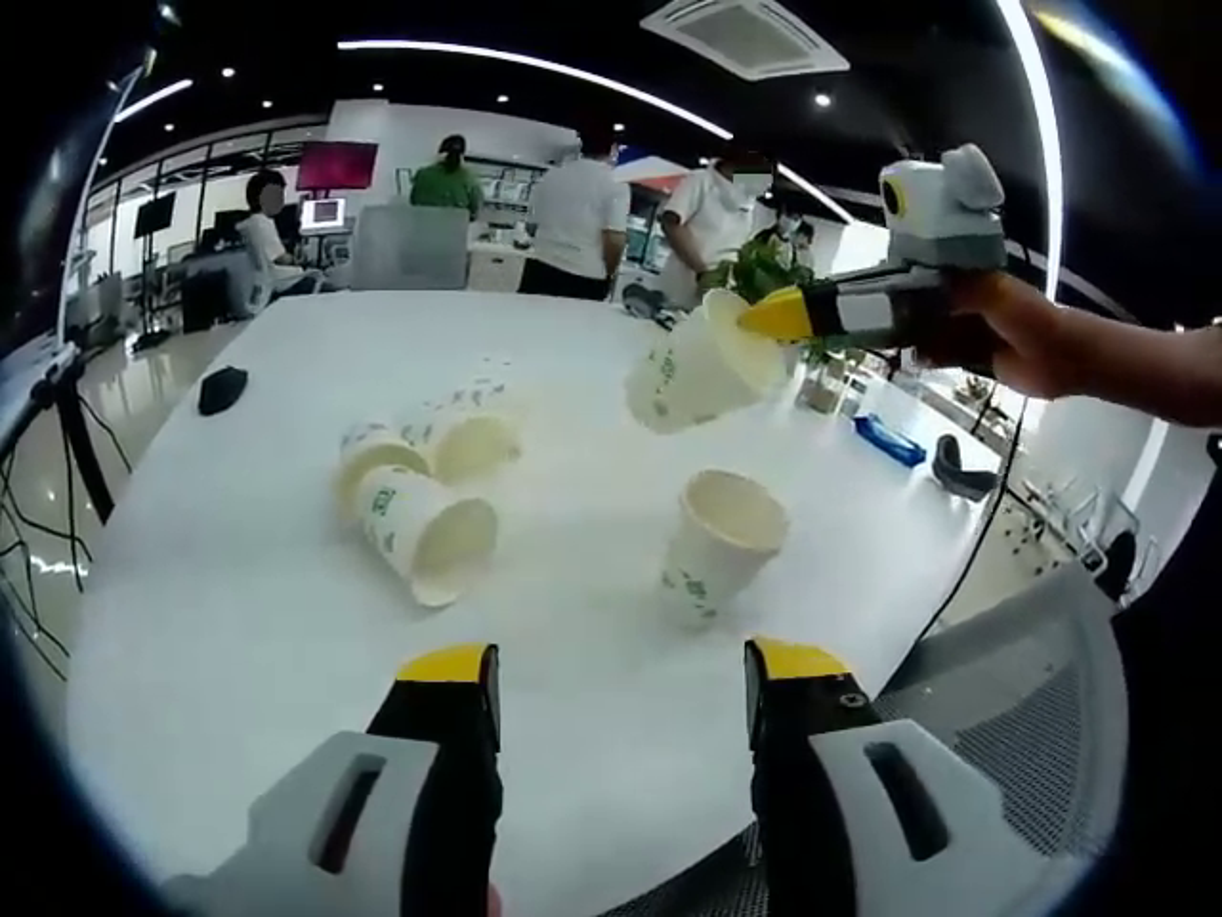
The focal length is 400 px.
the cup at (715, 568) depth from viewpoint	22.1 cm.
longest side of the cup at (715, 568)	9.4 cm.
